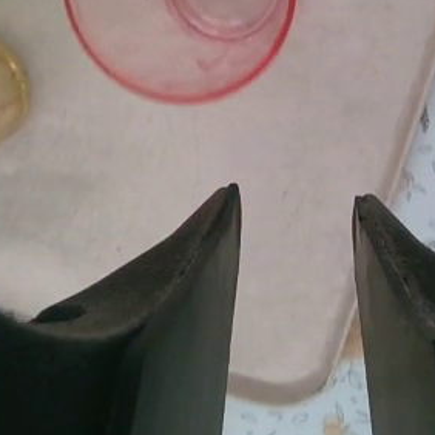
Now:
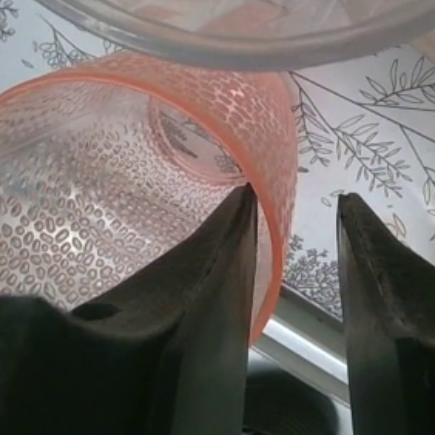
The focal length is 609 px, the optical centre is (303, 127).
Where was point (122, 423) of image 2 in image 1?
on the gripper
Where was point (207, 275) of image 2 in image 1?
on the gripper
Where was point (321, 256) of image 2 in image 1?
out of view
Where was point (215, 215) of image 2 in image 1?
on the gripper
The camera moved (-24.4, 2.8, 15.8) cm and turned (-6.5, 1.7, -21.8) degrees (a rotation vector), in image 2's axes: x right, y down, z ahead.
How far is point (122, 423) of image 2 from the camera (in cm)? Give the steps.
Match in image 1: it moves with the camera, so can't triangulate
Depth: about 5.2 cm
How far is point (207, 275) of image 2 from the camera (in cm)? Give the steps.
Match in image 1: it moves with the camera, so can't triangulate
Depth: about 9.1 cm
